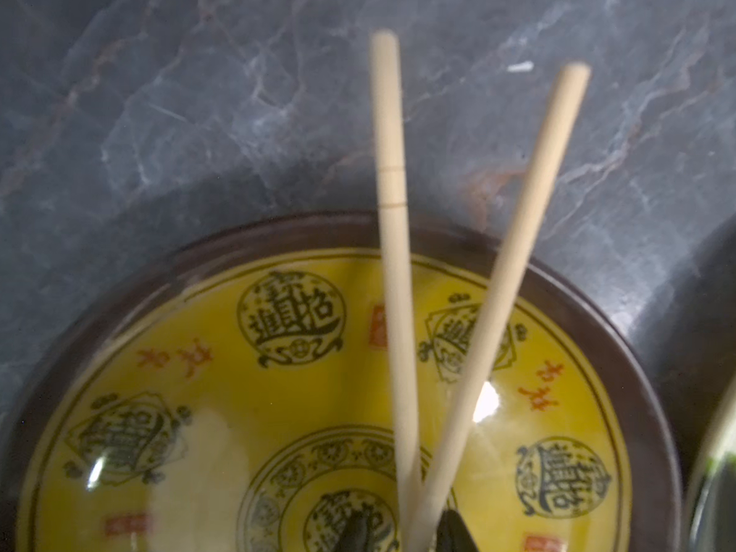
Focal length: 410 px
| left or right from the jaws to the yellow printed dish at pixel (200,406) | left |
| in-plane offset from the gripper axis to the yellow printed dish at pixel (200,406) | left by 4.5 centimeters, up by 2.6 centimeters |
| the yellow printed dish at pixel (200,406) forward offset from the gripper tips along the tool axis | 0.9 centimeters |
